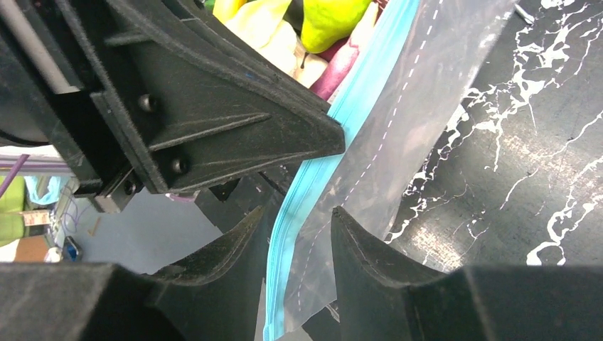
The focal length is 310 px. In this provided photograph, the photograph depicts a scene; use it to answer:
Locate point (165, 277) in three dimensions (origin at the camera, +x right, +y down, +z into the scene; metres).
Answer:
(-0.029, 0.022, 0.065)

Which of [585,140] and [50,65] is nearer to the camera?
[50,65]

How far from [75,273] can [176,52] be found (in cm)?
8.7

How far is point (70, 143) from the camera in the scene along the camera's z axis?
107 mm

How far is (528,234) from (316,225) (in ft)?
0.82

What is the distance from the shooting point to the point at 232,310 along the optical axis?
0.251 feet

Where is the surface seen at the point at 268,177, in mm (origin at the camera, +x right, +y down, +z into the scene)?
(-50, 6, 463)

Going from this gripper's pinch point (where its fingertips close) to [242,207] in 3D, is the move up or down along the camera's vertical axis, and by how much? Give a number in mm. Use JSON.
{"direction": "down", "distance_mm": 34}

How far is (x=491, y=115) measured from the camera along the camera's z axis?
317mm

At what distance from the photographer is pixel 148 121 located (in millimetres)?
119

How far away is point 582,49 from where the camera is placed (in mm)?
283

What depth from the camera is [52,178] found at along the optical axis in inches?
26.76

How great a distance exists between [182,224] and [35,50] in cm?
49.3

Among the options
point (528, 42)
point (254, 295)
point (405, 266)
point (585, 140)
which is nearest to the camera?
point (405, 266)

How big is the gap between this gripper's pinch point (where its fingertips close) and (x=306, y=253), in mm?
44

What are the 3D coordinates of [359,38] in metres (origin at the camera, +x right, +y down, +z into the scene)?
(0.056, -0.133, 0.300)

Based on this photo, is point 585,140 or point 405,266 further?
point 585,140

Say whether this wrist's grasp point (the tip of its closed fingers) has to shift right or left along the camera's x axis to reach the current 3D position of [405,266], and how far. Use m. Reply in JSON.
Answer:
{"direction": "right", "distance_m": 0.029}

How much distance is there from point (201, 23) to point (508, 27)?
0.33m

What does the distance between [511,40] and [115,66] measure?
0.36 metres

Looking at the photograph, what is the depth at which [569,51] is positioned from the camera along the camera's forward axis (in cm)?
28.7

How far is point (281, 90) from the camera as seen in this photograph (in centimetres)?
12.2

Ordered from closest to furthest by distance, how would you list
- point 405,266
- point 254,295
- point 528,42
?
point 405,266 < point 254,295 < point 528,42

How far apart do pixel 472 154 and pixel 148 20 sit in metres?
0.33

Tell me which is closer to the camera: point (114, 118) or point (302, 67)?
point (114, 118)

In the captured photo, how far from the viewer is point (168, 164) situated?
0.13m

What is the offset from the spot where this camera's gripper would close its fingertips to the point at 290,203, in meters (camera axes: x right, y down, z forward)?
(-0.004, -0.004, 0.007)
